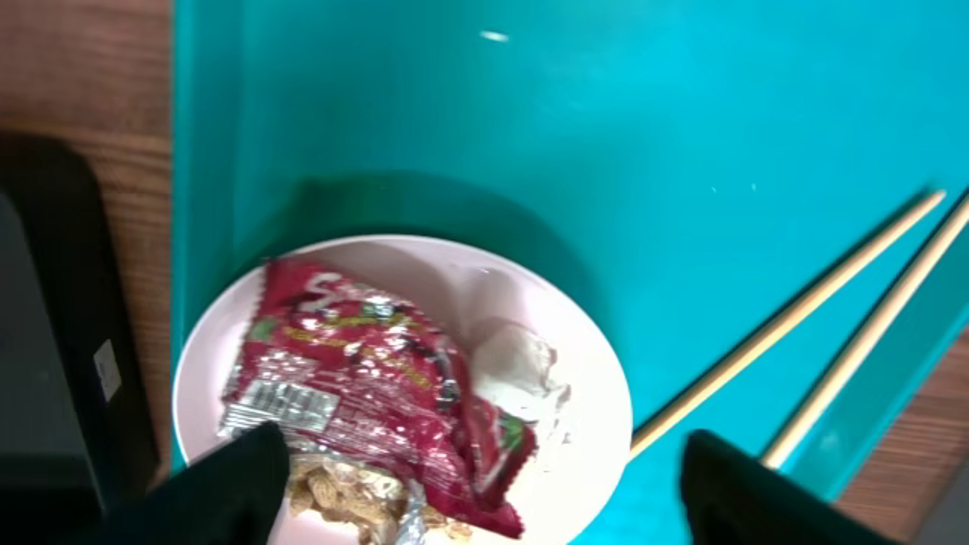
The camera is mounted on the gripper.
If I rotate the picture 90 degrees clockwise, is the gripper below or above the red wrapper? below
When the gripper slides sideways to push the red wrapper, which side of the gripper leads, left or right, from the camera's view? left
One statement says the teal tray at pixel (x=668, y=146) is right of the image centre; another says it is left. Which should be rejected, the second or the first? the second
